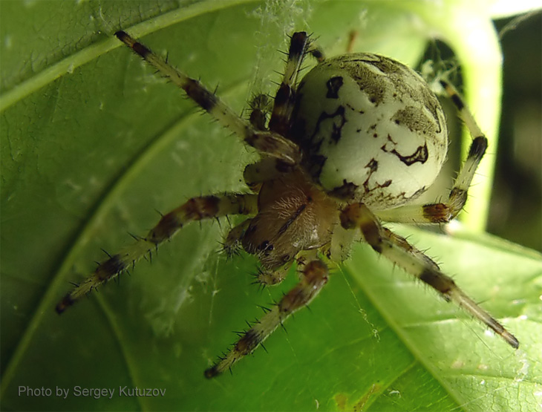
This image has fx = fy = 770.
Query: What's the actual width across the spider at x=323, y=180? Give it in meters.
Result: roughly 0.026 m
